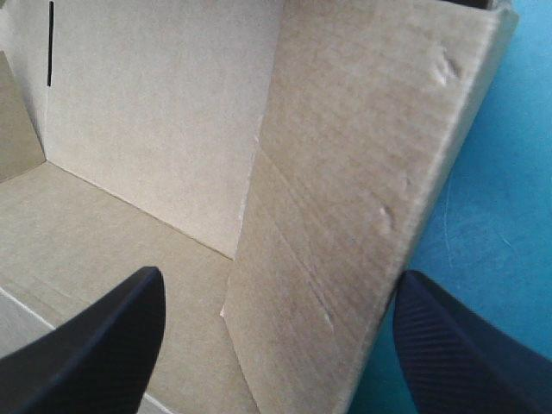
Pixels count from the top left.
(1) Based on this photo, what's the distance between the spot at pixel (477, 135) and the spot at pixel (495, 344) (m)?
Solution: around 0.141 meters
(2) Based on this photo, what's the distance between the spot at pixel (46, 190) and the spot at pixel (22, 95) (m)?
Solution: around 0.077 meters
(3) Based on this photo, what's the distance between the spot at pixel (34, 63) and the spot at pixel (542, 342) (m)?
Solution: around 0.358 meters
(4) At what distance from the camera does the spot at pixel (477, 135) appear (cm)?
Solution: around 20.1 centimeters
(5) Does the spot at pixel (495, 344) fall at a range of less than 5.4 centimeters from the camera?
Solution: no
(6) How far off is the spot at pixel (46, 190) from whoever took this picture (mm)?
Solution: around 300 millimeters
